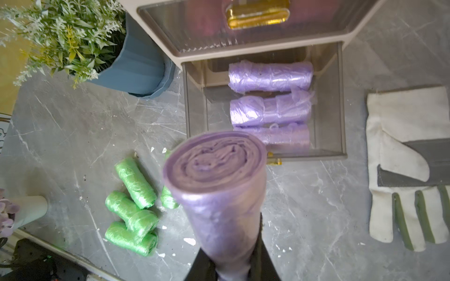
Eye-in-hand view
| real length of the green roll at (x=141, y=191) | 109 millimeters |
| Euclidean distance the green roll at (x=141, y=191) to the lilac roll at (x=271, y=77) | 318 millimeters |
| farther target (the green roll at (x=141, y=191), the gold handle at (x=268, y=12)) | the green roll |
